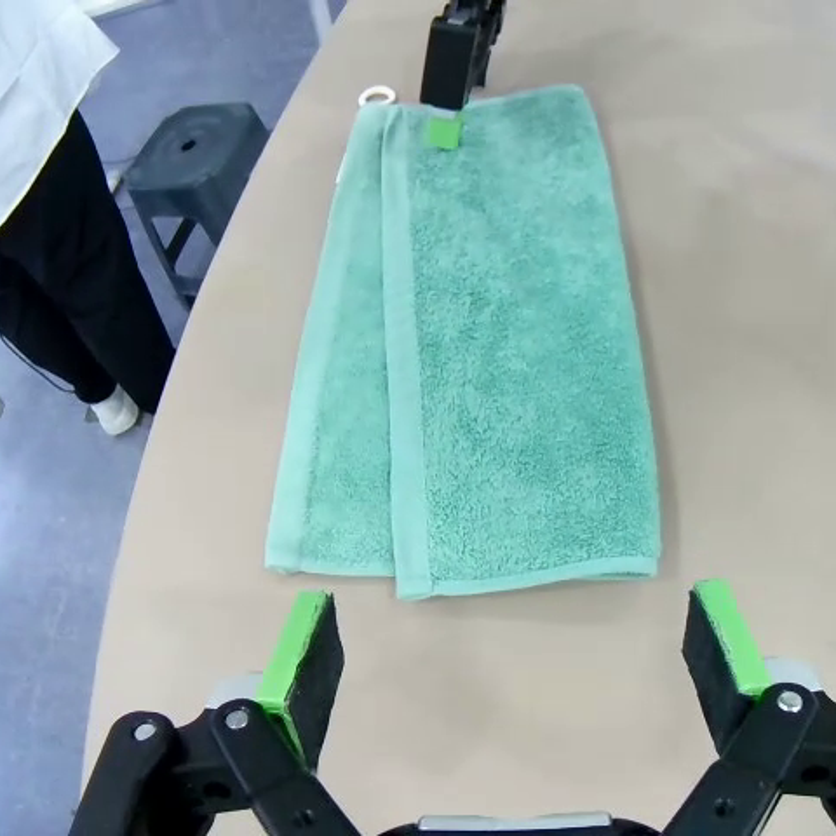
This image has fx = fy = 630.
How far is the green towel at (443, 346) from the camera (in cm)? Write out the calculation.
Real size ≈ 19.6 cm
Endpoints: (297, 361), (634, 328)
Size in pixels = √((634 - 297)² + (361 - 328)²) = 339 px
Distance from the camera = focal length × real size / size in pixels = 630 × 19.6 / 339 = 36.4 cm
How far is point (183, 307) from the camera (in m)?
1.446
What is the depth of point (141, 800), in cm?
7.0
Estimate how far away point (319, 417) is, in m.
0.341
